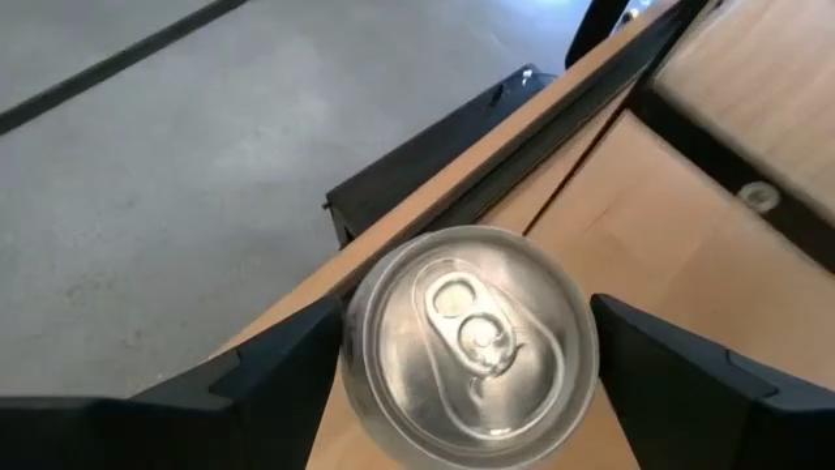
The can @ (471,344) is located 16 mm from the end effector's fingertips.
